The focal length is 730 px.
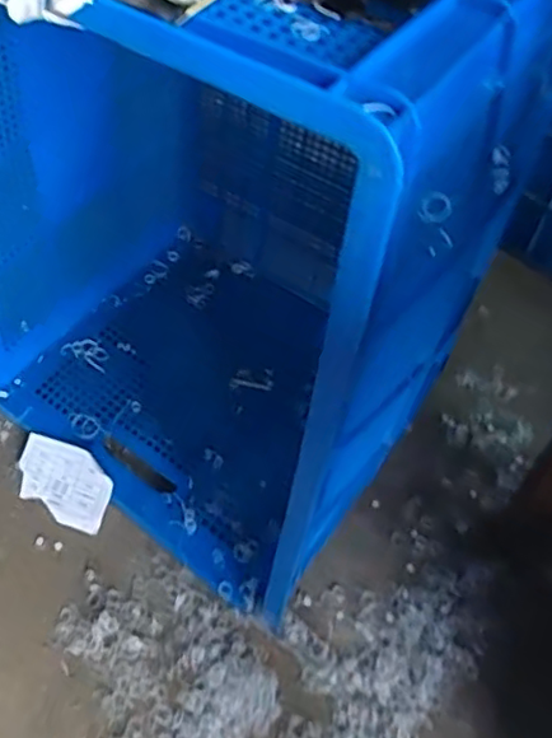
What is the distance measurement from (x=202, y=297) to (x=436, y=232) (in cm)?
76.1

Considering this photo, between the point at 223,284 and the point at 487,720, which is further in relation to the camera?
the point at 223,284

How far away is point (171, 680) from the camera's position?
0.95 meters

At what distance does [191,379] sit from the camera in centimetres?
118.7

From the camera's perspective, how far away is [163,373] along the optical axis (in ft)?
3.89

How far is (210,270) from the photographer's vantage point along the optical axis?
51.68 inches

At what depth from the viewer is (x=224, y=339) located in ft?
4.05

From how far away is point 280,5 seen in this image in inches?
19.09

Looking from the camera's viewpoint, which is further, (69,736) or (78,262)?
(78,262)

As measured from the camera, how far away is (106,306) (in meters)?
1.25

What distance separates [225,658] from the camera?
966 millimetres

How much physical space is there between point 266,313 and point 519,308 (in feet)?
1.44

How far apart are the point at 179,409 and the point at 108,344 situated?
16.9 cm

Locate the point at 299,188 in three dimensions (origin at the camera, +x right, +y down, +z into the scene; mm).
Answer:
(36, -282, 1116)

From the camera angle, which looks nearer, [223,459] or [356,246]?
[356,246]

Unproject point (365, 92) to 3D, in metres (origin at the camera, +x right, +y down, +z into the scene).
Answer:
(0.051, -0.158, 0.405)

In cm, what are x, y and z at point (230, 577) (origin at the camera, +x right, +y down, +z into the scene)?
(-6.5, 26.2, 100.6)

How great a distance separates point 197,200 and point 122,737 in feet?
2.62

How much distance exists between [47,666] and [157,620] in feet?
0.47

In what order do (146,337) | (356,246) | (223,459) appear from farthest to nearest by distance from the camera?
(146,337), (223,459), (356,246)

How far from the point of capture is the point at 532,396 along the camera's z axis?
48.04 inches

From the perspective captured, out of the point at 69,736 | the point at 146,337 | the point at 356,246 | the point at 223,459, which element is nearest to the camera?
the point at 356,246

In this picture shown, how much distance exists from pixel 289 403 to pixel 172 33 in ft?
2.64
